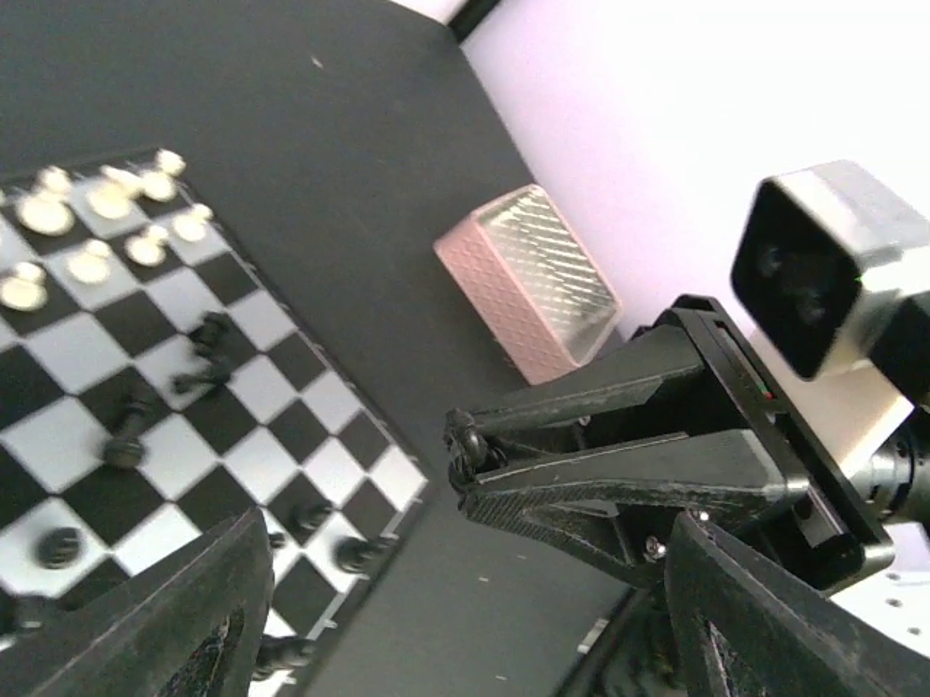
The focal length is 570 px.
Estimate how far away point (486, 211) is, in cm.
52.9
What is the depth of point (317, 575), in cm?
29.4
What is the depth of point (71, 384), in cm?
25.4
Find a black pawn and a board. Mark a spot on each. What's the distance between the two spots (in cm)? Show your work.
Black pawn: at (60, 548), depth ≈ 22.0 cm
Board: at (285, 436), depth ≈ 31.7 cm
Difference across the image ≈ 6.5 cm
Depth difference = 31.7 - 22.0 = 9.7 cm
Distance = sqrt(difference across the image^2 + depth difference^2) = sqrt(6.5^2 + 9.7^2) = 11.7 cm
